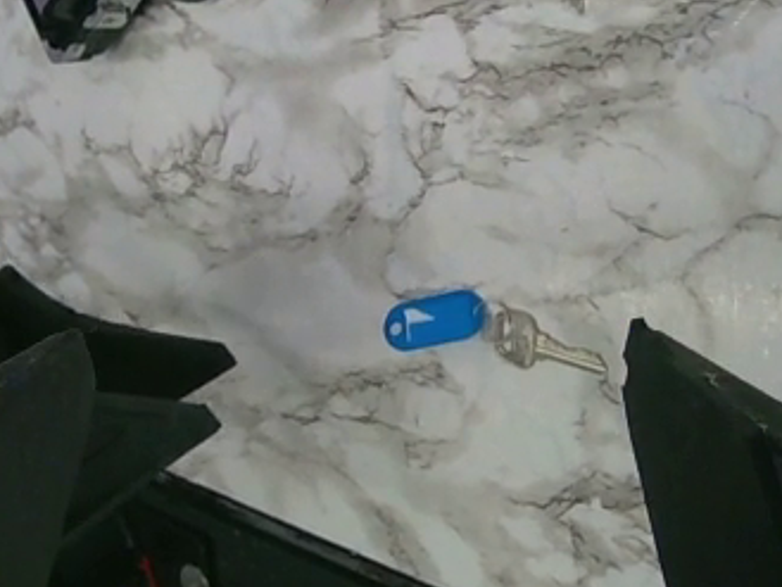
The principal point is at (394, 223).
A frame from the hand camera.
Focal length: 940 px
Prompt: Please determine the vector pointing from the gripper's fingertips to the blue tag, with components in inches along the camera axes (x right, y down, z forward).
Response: (0.7, 1.0, 10.4)

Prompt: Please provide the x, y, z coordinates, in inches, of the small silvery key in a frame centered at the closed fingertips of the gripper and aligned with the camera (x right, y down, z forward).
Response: (2.4, 1.2, 9.8)

